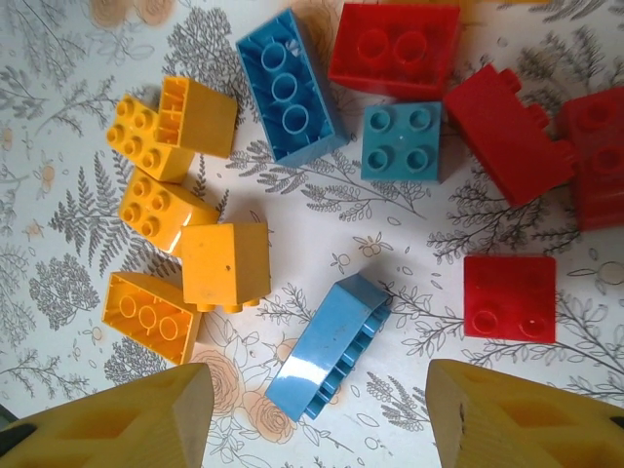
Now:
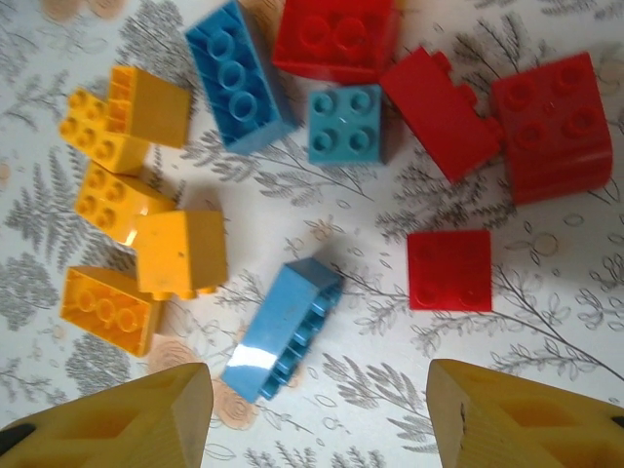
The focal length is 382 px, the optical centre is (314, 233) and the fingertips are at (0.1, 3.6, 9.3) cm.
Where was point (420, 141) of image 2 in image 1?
[481, 162]
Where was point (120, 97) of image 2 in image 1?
[172, 108]
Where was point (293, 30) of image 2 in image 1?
[351, 43]
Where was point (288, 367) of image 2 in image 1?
[334, 386]
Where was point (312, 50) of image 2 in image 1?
[370, 64]
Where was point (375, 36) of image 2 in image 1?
[438, 51]
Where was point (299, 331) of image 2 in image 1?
[348, 351]
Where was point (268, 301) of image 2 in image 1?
[317, 319]
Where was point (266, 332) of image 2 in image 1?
[314, 351]
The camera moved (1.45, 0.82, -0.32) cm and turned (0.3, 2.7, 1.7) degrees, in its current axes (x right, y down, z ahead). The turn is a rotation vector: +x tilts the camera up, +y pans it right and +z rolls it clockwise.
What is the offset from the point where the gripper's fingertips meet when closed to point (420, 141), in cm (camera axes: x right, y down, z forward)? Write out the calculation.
In image 1: (481, 162)
Lens distortion: small
Corrected for the turn = (481, 162) rotated by (-0.3, -2.7, -1.7) degrees = (458, 161)
Parallax in x = 458 - 420 = 38 px
Pixels from centre = 458 - 314 = 144 px
Depth = (focal length * move right - pixels from centre * move ahead) / parallax = (382 * 1.45 - 144 * (-0.32)) / 38 = (553.9 - (-46.08)) / 38 = 599.98 / 38 = 15.8 cm
Right of the camera = (x - centre x) * depth / focal length = (420 - 314) * 15.8 / 382 = 4.4 cm
Down from the camera = (y - centre y) * depth / focal length = (141 - 233) * 15.8 / 382 = -3.8 cm
Offset = (right, down, depth) - fingertips = (4.4, -3.8, 15.8) - (0.1, 3.6, 9.3) = (4.3, -7.4, 6.5) cm
Between the fingers? no
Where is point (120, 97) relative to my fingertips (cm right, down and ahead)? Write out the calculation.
In image 1: (172, 108)
Lens distortion: small
Corrected for the turn = (172, 108) rotated by (-0.3, -2.7, -1.7) degrees = (148, 112)
Parallax in x = 148 - 120 = 28 px
Pixels from centre = 148 - 314 = -166 px
Depth = (focal length * move right - pixels from centre * move ahead) / parallax = (382 * 1.45 - (-166) * (-0.32)) / 28 = (553.9 - 53.12) / 28 = 500.78 / 28 = 17.9 cm
Right of the camera = (x - centre x) * depth / focal length = (120 - 314) * 17.9 / 382 = -9.1 cm
Down from the camera = (y - centre y) * depth / focal length = (97 - 233) * 17.9 / 382 = -6.4 cm
Offset = (right, down, depth) - fingertips = (-9.1, -6.4, 17.9) - (0.1, 3.6, 9.3) = (-9.2, -10.0, 8.6) cm
Between the fingers? no
